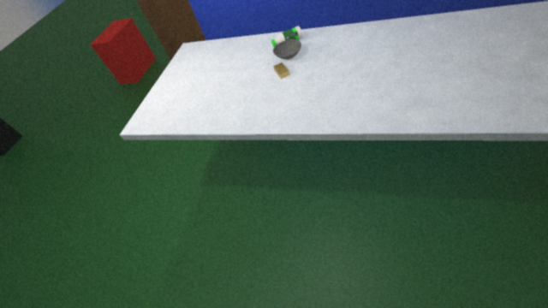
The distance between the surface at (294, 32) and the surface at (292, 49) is 0.070 metres.
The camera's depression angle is 47°.
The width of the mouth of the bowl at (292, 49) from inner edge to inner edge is 0.104 metres.
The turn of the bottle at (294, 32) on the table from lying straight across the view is 18°.
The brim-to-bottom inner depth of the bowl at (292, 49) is 0.035 metres.
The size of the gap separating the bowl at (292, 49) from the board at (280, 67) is 0.016 metres.
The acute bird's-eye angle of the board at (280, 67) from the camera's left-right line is 69°.
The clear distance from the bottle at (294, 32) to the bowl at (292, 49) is 0.011 metres.
